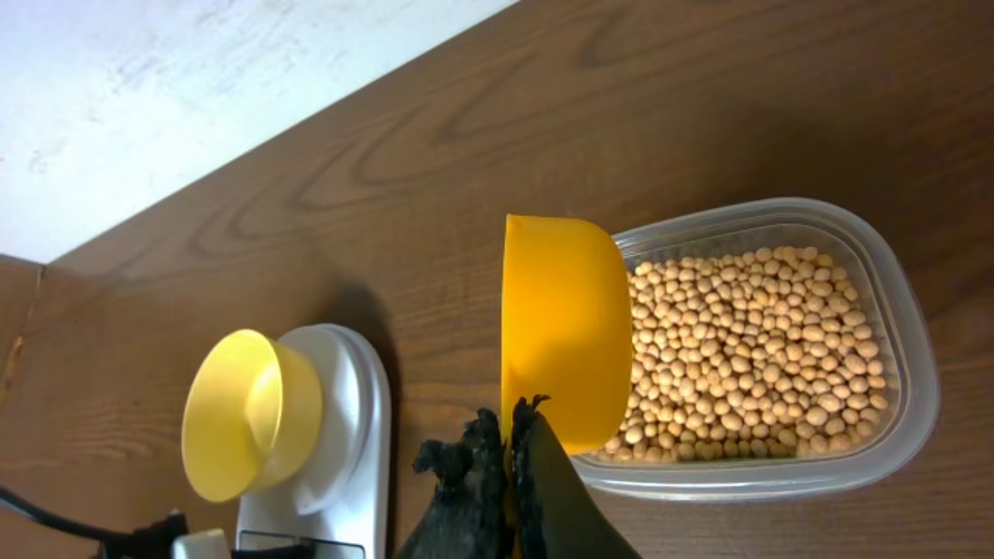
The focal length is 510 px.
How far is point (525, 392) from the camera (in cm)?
10.9
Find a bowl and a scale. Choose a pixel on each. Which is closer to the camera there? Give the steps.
Bowl: pixel (253, 401), depth: about 40.8 cm
Scale: pixel (322, 510), depth: about 36.3 cm
Compare the depths: 36.3 < 40.8
Answer: scale
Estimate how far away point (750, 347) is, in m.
0.225
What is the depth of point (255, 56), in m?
0.483
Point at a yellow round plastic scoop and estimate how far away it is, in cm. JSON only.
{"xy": [567, 305], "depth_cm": 11.6}
